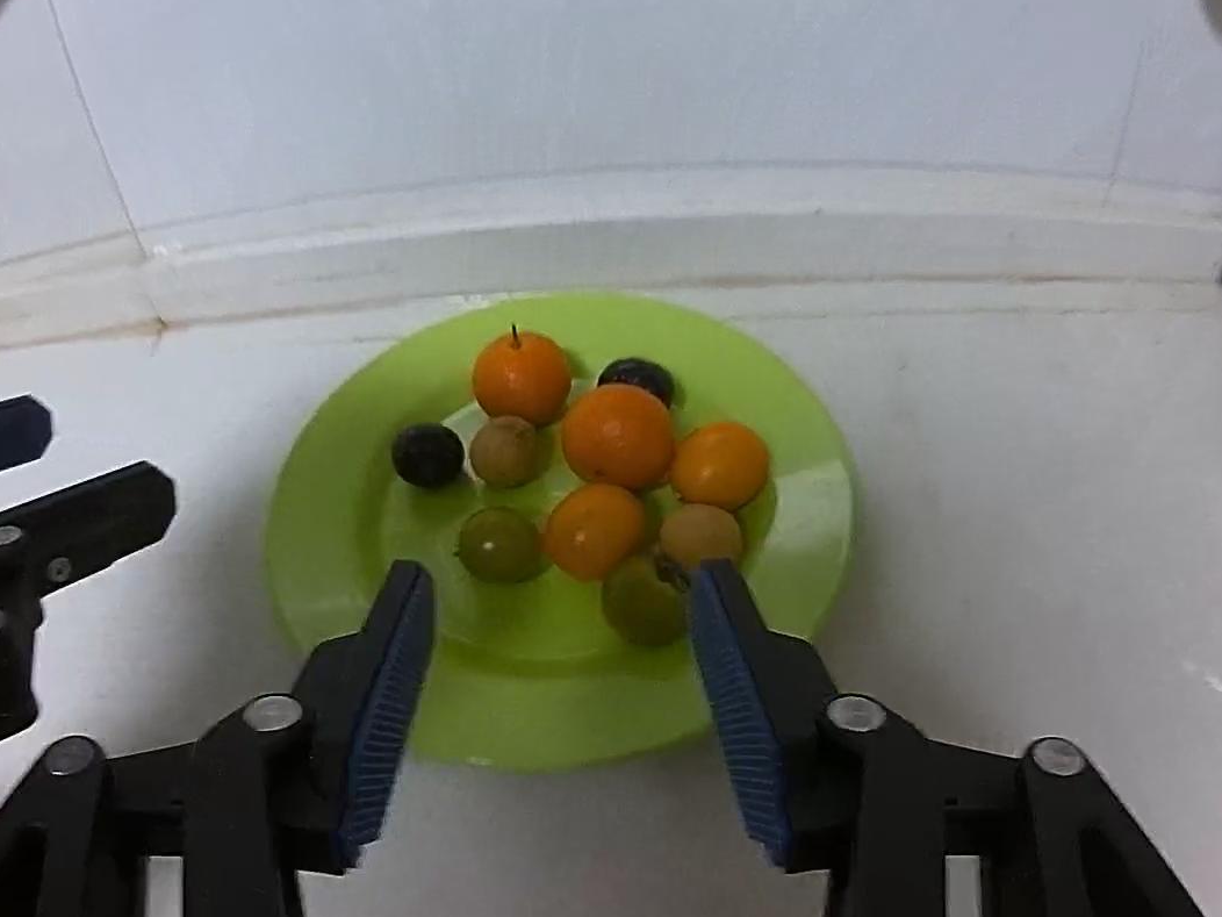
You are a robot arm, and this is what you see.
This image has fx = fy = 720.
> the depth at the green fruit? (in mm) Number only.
230
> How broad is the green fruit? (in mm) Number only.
29
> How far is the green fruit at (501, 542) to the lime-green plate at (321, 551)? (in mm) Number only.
70
